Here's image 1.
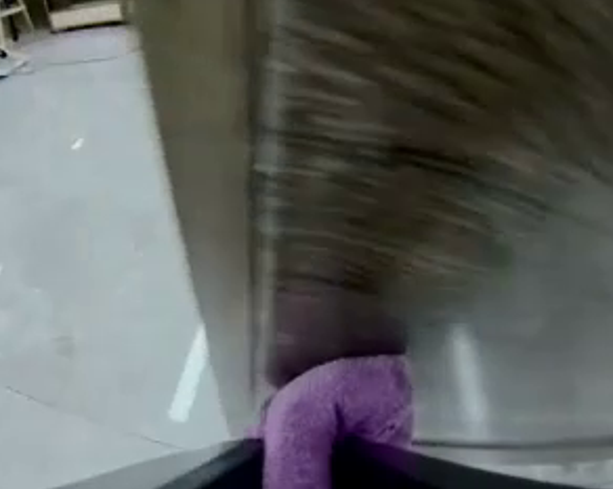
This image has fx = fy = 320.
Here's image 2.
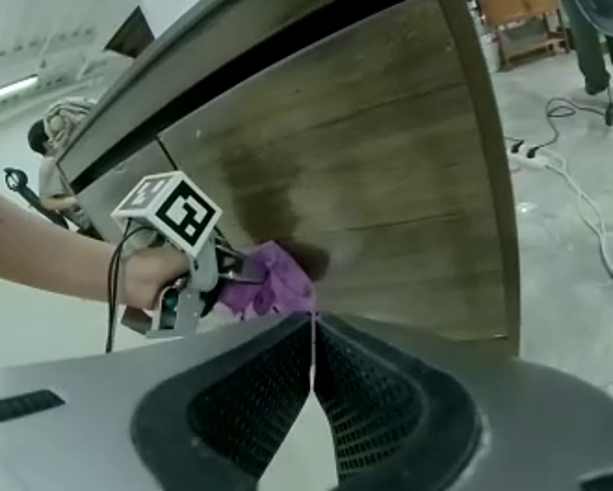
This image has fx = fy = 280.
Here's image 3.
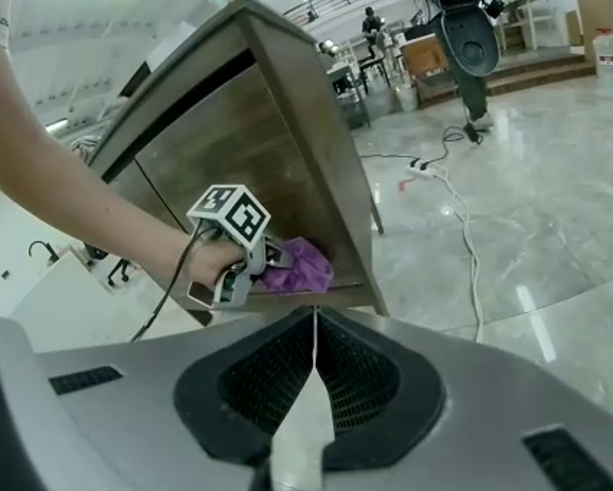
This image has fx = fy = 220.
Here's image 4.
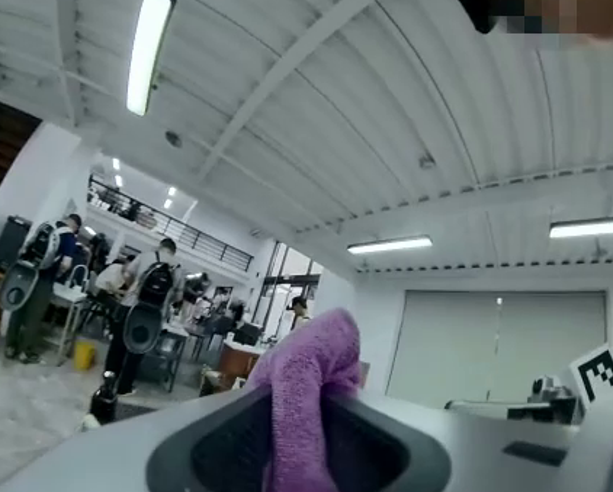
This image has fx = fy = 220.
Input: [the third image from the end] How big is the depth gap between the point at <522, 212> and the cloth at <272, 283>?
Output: 37 centimetres
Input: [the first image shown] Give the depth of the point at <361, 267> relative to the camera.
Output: 8 centimetres
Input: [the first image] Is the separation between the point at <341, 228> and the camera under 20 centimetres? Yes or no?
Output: yes
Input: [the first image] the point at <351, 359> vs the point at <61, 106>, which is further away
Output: the point at <61, 106>
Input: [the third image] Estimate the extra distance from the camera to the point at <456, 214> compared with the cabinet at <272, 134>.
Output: 45 centimetres
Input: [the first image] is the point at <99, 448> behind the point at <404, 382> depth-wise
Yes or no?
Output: yes
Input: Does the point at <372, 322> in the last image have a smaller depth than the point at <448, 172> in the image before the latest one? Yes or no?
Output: no
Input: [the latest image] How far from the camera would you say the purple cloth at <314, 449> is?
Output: 7 centimetres
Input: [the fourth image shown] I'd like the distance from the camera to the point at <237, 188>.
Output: 313 centimetres
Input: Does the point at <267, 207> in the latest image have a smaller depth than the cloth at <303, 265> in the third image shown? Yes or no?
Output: no
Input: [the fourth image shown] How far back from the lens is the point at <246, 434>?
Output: 6 centimetres
